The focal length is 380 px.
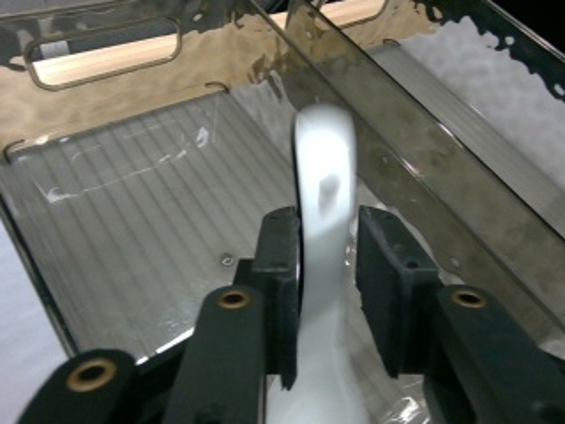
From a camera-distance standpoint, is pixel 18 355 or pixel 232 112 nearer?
pixel 18 355

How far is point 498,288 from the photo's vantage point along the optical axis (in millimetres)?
163

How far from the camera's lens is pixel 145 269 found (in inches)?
8.05

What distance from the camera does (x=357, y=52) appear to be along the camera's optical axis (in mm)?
222

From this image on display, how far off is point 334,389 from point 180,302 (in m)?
0.128

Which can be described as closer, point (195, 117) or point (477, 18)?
point (195, 117)

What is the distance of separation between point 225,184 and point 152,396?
187 millimetres

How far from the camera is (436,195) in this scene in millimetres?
174

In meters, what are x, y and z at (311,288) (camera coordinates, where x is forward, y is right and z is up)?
(0.090, 0.007, -0.018)

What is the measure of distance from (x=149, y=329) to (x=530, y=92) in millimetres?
320

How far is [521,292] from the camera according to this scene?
0.155 m

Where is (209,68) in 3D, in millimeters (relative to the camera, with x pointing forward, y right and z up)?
(269, -51, 100)

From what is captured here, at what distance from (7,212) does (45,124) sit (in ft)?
0.401

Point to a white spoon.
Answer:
[323,166]

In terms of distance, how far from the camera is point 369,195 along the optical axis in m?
0.208

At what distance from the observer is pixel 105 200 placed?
0.726 ft

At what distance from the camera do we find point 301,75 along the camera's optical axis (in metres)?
0.218

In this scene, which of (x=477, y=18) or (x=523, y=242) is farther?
(x=477, y=18)
